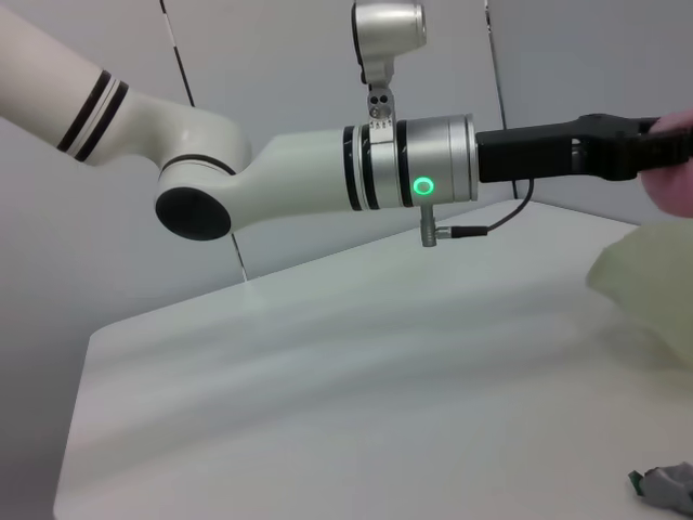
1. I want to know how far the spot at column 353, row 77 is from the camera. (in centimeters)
81.9 cm
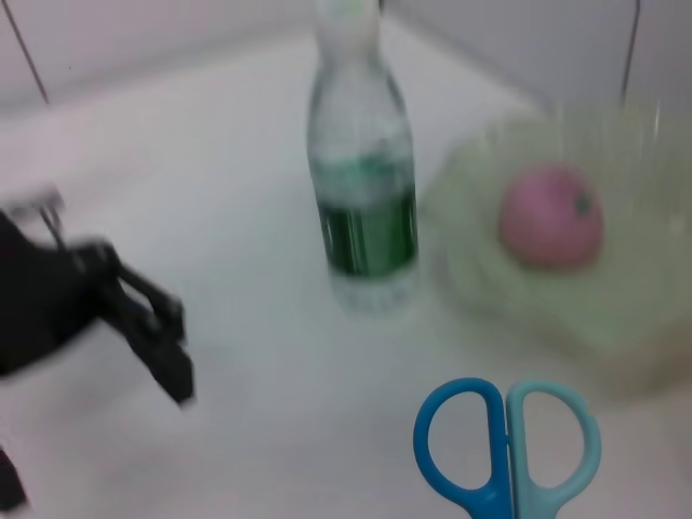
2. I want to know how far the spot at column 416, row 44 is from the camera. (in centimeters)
70.6 cm
